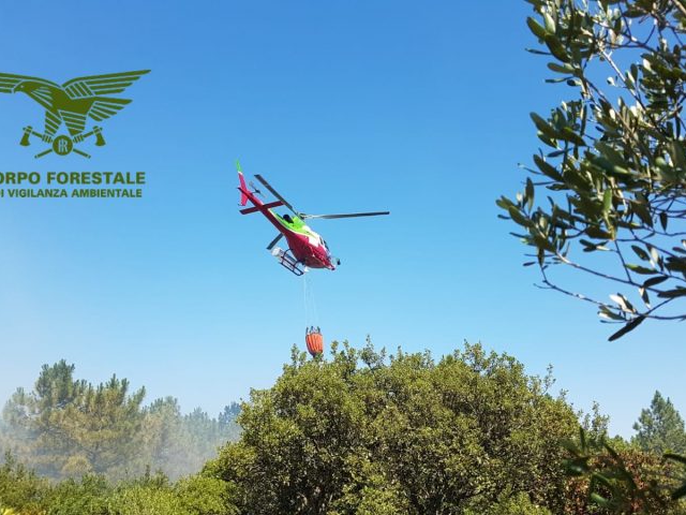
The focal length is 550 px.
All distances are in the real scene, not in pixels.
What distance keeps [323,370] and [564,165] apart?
67.4 ft

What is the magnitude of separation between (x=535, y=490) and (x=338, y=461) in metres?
7.67

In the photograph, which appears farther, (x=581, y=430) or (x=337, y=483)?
(x=337, y=483)

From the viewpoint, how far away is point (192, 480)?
2594 centimetres

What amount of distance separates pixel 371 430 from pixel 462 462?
376 centimetres

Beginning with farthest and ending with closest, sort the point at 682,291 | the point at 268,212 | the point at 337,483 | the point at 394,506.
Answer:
1. the point at 268,212
2. the point at 337,483
3. the point at 394,506
4. the point at 682,291

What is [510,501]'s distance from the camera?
58.9ft

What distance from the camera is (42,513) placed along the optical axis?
25332 mm

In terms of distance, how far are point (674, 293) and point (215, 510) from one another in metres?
22.5

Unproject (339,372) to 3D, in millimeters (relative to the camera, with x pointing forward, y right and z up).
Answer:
(25045, -175, -5281)

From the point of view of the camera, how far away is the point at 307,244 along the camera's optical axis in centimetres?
3309

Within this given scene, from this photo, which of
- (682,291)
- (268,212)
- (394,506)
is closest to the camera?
(682,291)

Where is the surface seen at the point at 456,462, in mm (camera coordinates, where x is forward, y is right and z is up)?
(20000, 4129, -7504)

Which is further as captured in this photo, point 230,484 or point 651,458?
point 230,484

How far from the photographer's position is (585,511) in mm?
19894

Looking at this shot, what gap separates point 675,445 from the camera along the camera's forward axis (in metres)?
75.4

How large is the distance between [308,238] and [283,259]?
7.01 feet

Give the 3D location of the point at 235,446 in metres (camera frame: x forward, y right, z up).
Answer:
(24.51, -4.84, -8.49)

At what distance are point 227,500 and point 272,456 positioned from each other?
4.17 m

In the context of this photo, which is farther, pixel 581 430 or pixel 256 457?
pixel 256 457

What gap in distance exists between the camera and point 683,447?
74.3 metres

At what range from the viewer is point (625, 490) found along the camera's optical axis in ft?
13.0

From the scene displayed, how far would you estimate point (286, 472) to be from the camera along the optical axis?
2233cm
